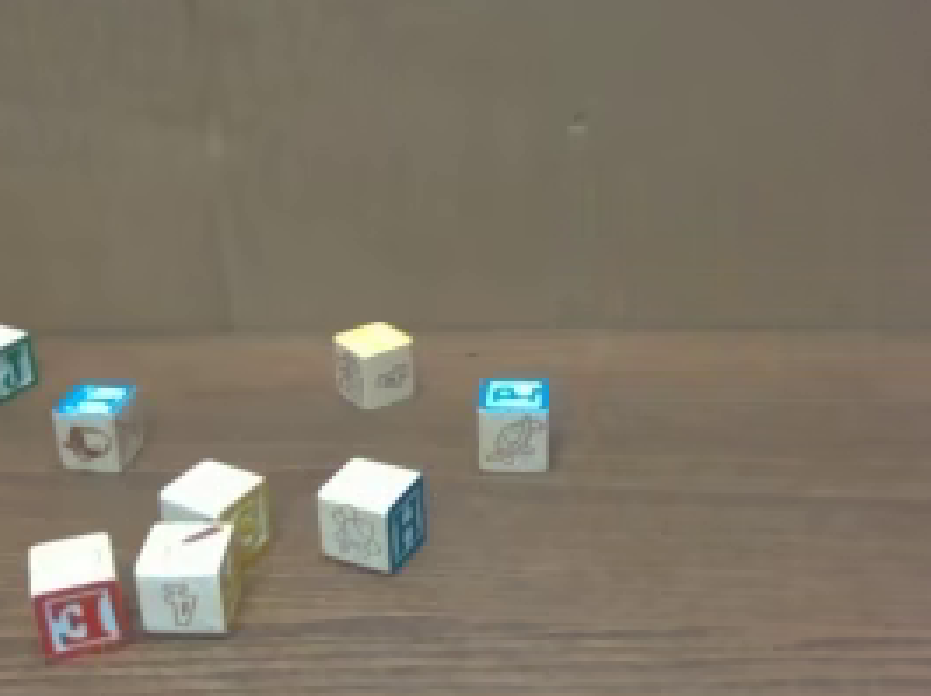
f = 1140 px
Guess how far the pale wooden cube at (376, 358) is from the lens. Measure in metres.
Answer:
~0.540 m
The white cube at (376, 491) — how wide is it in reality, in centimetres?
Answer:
~4.1 cm
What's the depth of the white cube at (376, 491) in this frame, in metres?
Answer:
~0.433 m
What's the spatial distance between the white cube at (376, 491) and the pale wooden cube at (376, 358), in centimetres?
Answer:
~11.9 cm
